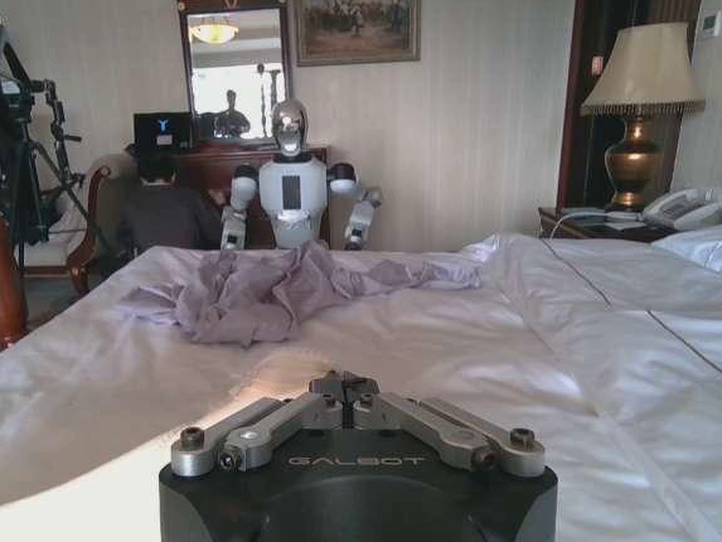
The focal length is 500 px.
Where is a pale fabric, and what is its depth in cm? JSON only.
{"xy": [67, 405], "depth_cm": 73.3}
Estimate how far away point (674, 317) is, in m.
0.815
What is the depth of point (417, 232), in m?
3.562
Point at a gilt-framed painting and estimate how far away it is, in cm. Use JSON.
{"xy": [355, 14], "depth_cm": 314.6}
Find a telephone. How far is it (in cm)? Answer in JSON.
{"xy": [694, 207], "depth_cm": 177.3}
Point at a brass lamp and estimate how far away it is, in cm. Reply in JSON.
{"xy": [647, 80], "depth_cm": 188.3}
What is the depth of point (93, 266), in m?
3.091
